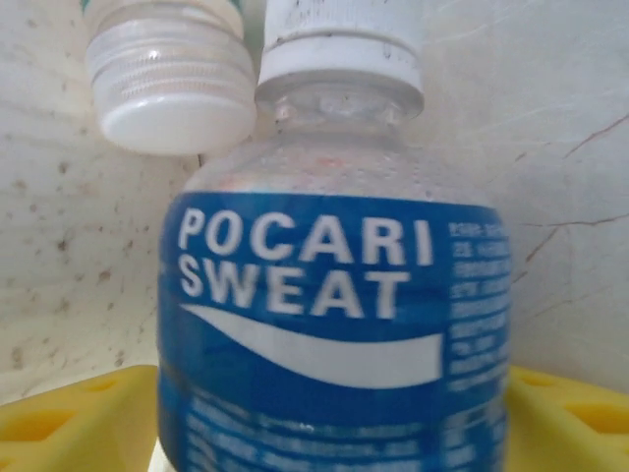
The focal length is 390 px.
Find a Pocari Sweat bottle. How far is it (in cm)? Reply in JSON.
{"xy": [335, 275], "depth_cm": 5.5}
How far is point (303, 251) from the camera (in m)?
0.055
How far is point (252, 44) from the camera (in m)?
0.104
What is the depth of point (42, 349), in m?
0.090
